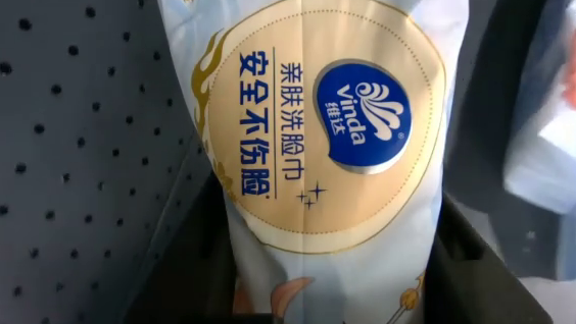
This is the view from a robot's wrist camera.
Question: checking depth order, the spot at (19, 199) or the spot at (52, 318) nearer the camera?
Answer: The spot at (19, 199)

Question: How far does the camera sit from the spot at (18, 131)?
Answer: About 7.5 inches

Question: Estimate depth: the spot at (45, 272).
Answer: About 8.7 inches

Question: Need to know the nearer one: the spot at (492, 221) or the spot at (35, 23).
Answer: The spot at (35, 23)

Question: Say the depth of the spot at (129, 34).
Answer: About 8.8 inches

